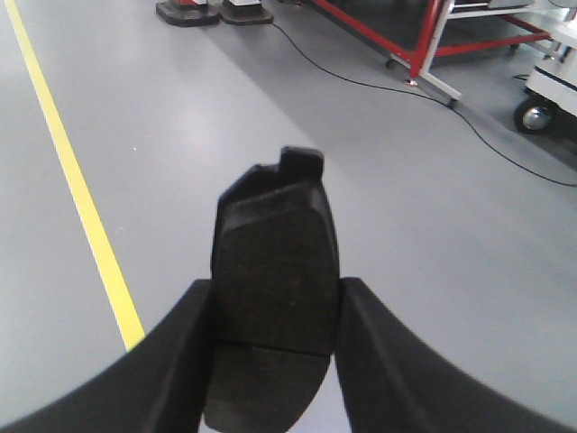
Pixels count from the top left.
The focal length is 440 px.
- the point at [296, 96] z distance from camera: 2.37m
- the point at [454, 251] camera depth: 1.62m
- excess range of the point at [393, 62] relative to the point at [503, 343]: 1.43m
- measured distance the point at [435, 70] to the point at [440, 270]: 1.75m
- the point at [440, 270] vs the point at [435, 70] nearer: the point at [440, 270]
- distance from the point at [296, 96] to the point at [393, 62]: 0.80m
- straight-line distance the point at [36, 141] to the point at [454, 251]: 1.68m
